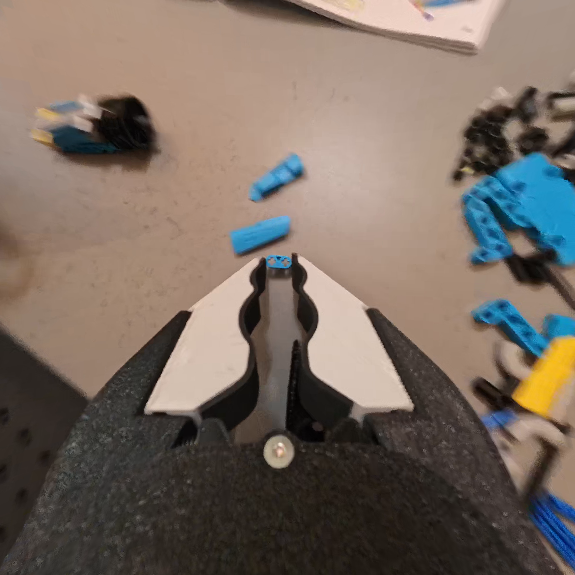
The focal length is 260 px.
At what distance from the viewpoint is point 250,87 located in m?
0.18

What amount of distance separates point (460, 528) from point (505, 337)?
12.5 cm

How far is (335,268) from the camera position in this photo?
0.15 metres

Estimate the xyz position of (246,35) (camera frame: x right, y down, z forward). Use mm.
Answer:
(-30, -181, 185)

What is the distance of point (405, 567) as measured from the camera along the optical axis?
1.54 inches

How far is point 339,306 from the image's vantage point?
0.315ft

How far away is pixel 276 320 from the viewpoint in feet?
0.51

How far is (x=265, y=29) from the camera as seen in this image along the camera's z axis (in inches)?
7.21

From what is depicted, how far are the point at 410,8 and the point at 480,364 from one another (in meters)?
0.22

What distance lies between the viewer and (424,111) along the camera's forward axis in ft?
0.52

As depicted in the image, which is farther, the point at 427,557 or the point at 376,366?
the point at 376,366

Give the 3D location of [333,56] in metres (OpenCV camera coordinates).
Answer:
(0.030, -0.153, 0.172)

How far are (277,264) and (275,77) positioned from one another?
13.3cm

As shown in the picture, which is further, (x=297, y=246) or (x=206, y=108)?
(x=206, y=108)

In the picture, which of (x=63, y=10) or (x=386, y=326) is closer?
(x=386, y=326)

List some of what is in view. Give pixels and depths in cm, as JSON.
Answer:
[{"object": "blurred wheel assembly", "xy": [99, 128], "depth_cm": 16.8}, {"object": "large blue plate", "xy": [540, 206], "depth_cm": 13.4}, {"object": "tiny blue two-hole link", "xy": [278, 262], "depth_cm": 15.1}]

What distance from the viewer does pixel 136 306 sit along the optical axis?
0.568 ft

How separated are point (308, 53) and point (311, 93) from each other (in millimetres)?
30
